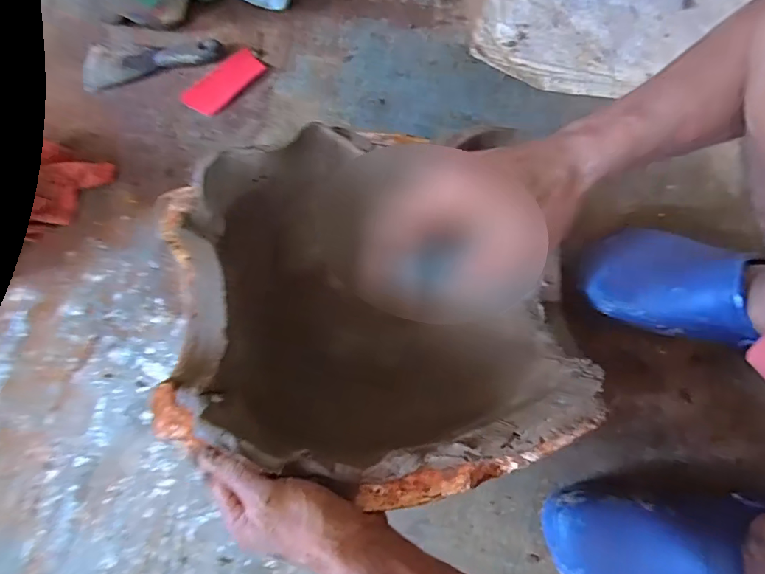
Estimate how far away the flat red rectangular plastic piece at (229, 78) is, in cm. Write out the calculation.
Edges: (190, 108), (257, 57)
Actual span parallel to the image plane ≈ 11.0 cm
Apparent span = sqrt((257 - 190)^2 + (108 - 57)^2) = 84 px
Focal length ≈ 450 px
Depth = focal length * actual span / apparent span = 450 * 11.0 / 84 = 58.9 cm
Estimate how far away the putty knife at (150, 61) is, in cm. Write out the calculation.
Edges: (82, 78), (222, 43)
Actual span parallel to the image plane ≈ 19.0 cm
Apparent span = sqrt((222 - 82)^2 + (78 - 43)^2) = 144 px
Depth = focal length * actual span / apparent span = 450 * 19.0 / 144 = 59.4 cm
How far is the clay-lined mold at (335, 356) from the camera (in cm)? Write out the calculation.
Edges: (151, 407), (606, 407)
Actual span parallel to the image plane ≈ 38.4 cm
Apparent span = 606 - 151 = 455 px
Depth = focal length * actual span / apparent span = 450 * 38.4 / 455 = 38.0 cm
